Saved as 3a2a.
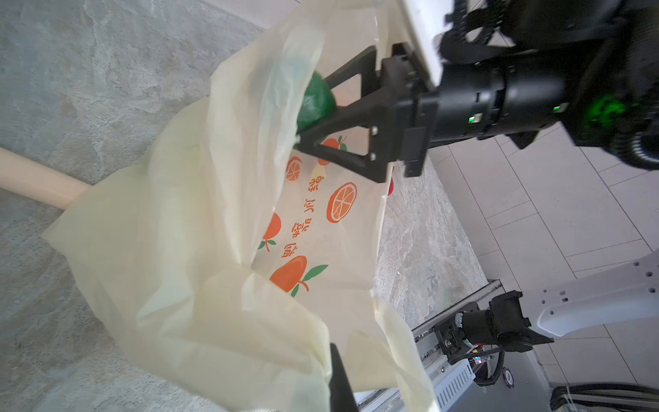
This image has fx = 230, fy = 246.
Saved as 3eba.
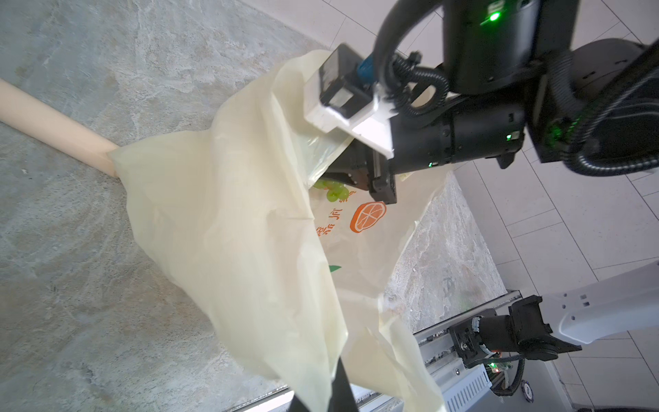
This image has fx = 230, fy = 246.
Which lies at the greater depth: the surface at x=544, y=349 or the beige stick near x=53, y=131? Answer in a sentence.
Checking the surface at x=544, y=349 against the beige stick near x=53, y=131, the farther from the camera turns out to be the surface at x=544, y=349.
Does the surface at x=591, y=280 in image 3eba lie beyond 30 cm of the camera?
yes
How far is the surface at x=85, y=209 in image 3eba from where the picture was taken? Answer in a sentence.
The distance between the lens and the surface at x=85, y=209 in image 3eba is 23.1 cm.
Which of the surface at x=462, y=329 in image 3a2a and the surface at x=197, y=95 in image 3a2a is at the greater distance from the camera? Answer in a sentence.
Between the surface at x=462, y=329 in image 3a2a and the surface at x=197, y=95 in image 3a2a, the object deeper in the scene is the surface at x=462, y=329 in image 3a2a.
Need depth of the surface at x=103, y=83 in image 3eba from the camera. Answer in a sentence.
In camera coordinates, the surface at x=103, y=83 in image 3eba has a depth of 27.9 cm.
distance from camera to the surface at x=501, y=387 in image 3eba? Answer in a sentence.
The surface at x=501, y=387 in image 3eba lies at roughly 48.0 cm from the camera.
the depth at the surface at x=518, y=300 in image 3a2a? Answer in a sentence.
The camera's distance to the surface at x=518, y=300 in image 3a2a comes out to 42.5 cm.
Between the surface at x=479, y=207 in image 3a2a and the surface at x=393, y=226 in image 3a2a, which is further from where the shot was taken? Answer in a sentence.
Seen from the camera, of the surface at x=393, y=226 in image 3a2a and the surface at x=479, y=207 in image 3a2a the further one is the surface at x=479, y=207 in image 3a2a.
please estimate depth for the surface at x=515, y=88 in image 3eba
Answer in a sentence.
The camera sees the surface at x=515, y=88 in image 3eba at a depth of 15.3 cm.
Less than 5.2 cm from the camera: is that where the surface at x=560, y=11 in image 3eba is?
no
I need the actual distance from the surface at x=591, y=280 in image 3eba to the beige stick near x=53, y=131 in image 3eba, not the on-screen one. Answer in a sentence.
The Euclidean distance from the surface at x=591, y=280 in image 3eba to the beige stick near x=53, y=131 in image 3eba measures 103.2 cm.
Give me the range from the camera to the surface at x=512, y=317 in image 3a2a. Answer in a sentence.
The camera sees the surface at x=512, y=317 in image 3a2a at a depth of 41.6 cm.
